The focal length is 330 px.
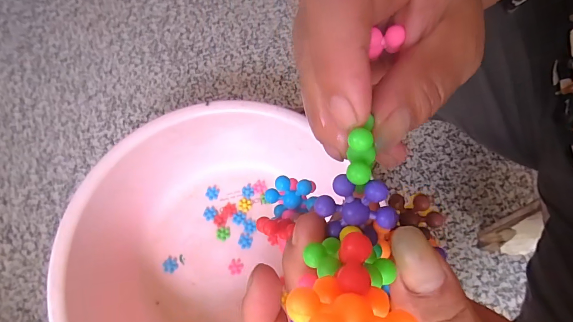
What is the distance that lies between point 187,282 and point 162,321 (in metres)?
0.076

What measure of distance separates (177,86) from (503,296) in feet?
2.641

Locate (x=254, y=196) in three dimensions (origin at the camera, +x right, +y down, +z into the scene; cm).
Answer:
(-6.6, 7.3, 68.3)

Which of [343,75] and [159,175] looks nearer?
[343,75]

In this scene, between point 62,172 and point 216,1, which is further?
point 216,1

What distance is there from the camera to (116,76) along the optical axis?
77.9 cm

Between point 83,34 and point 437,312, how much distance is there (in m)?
0.968

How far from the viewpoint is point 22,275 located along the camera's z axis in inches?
24.91

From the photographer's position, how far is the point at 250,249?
2.142 ft

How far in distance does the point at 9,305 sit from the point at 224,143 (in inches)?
19.39

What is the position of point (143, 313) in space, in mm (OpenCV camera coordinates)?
(-253, 271, 591)

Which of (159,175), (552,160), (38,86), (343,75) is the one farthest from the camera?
(38,86)

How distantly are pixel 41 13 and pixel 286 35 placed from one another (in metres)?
0.622

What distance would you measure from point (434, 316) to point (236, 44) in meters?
0.808

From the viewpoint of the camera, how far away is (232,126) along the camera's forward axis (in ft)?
2.026

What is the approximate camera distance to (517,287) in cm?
64.2

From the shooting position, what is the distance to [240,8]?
0.851 meters

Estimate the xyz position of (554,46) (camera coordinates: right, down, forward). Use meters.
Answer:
(0.257, -0.110, 0.320)

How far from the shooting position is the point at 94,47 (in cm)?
80.3

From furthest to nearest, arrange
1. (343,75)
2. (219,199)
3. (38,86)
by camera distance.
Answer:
(38,86)
(219,199)
(343,75)

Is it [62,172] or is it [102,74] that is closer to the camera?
[62,172]

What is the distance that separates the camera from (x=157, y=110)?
755 mm

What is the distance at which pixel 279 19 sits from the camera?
0.840 metres
